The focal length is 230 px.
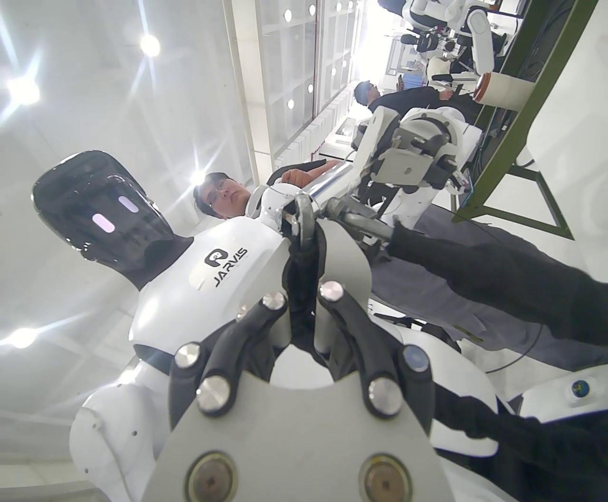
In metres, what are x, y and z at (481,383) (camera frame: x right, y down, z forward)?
(0.317, 0.249, 0.383)

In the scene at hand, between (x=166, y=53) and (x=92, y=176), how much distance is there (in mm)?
3941

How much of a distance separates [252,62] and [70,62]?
2.694 meters

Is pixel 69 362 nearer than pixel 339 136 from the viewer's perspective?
Yes

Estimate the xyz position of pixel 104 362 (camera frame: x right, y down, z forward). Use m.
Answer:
(-3.462, 2.076, 3.721)

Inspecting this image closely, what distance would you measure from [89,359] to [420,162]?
17.416ft

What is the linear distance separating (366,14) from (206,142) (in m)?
5.073

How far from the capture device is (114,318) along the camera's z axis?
368.9cm

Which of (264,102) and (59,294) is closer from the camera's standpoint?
(59,294)

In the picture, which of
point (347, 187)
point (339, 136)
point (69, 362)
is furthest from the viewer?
point (339, 136)

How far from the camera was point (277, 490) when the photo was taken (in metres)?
0.042

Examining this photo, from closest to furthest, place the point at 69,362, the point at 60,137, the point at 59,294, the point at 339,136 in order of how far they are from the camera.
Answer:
the point at 60,137 → the point at 59,294 → the point at 69,362 → the point at 339,136

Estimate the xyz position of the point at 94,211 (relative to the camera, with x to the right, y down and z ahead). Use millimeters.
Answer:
(-351, -52, 364)

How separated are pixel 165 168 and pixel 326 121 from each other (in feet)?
14.885

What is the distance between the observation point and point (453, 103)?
85.56 inches

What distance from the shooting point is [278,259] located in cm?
10.9

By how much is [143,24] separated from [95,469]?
4.226m

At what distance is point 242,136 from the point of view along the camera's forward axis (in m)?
4.682

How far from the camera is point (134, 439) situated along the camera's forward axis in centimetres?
25.5

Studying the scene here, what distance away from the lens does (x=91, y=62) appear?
2347 mm

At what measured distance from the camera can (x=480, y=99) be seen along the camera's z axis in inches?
22.41

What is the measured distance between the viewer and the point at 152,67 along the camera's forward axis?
2.896m

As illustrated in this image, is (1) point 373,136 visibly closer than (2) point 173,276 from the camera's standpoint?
Yes
